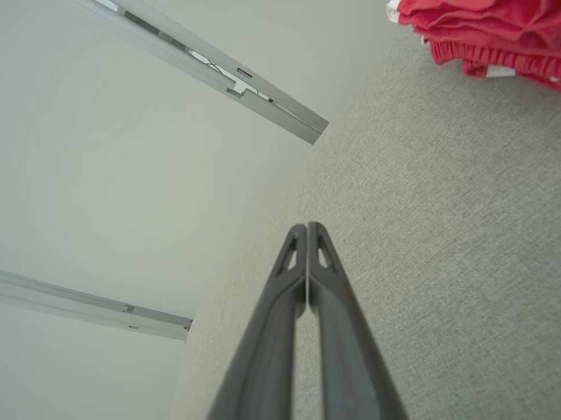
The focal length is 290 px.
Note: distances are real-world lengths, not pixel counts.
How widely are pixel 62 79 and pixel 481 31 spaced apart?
0.80 m

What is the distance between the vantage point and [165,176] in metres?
0.82

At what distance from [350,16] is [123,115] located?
22.29 inches

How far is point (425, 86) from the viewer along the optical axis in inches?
9.52

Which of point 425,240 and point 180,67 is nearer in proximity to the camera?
point 425,240

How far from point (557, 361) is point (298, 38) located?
0.67 m

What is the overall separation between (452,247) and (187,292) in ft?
3.73

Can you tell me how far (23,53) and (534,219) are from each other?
88.4cm

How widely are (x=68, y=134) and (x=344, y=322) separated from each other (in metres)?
0.88

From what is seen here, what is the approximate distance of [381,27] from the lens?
23.51 inches

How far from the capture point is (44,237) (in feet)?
3.06

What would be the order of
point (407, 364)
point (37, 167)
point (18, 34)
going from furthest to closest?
point (37, 167), point (18, 34), point (407, 364)

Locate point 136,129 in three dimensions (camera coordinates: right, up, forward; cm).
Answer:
(-35.8, 20.2, 73.0)

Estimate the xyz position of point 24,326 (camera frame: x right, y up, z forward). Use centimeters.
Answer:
(-83.6, -38.4, 95.2)

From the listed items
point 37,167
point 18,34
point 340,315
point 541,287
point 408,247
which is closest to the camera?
point 340,315

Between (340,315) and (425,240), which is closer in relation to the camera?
(340,315)

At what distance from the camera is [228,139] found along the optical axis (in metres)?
0.76

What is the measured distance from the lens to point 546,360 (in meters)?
0.11

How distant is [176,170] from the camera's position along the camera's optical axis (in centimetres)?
81.0

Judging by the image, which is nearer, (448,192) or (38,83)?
(448,192)

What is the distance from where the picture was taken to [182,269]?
3.486 feet

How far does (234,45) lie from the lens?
621 millimetres

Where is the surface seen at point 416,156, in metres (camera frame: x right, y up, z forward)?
(0.106, 0.042, 0.217)
